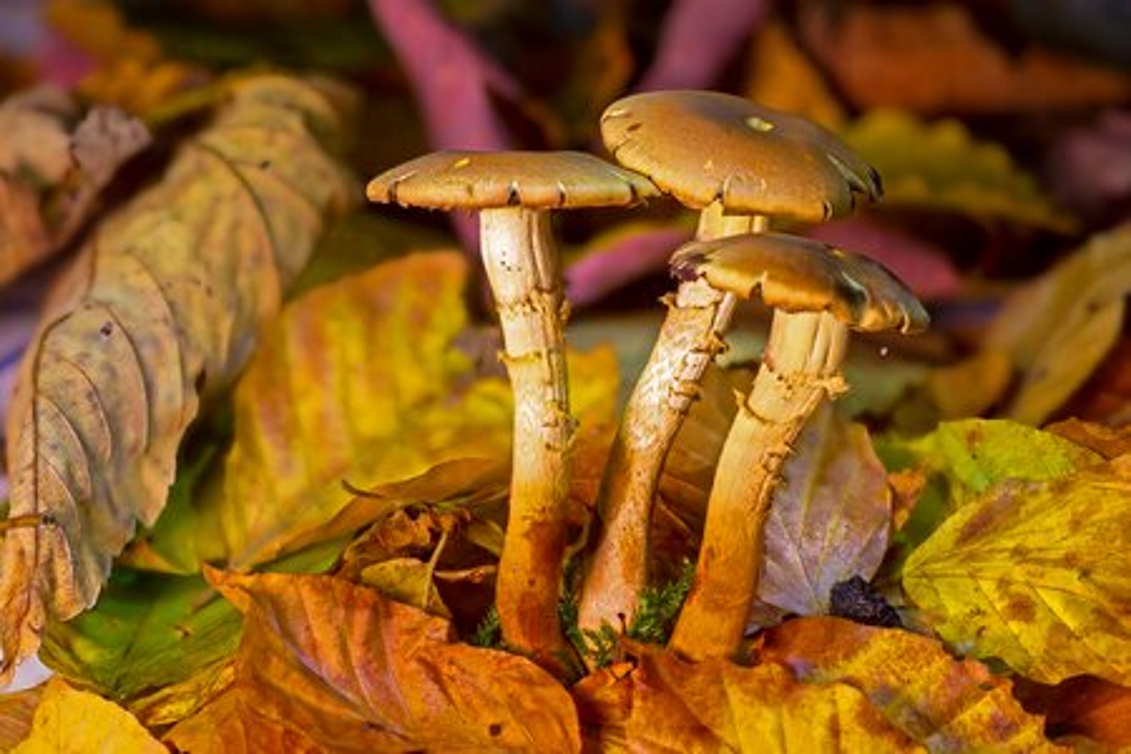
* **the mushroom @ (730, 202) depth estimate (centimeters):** 32.3
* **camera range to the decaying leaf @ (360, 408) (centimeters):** 44.8
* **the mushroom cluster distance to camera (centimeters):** 35.2
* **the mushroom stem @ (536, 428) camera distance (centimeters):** 35.6
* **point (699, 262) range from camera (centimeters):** 31.9
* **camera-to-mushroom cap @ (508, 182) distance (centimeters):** 32.7
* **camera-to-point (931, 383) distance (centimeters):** 49.7
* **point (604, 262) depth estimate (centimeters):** 52.2
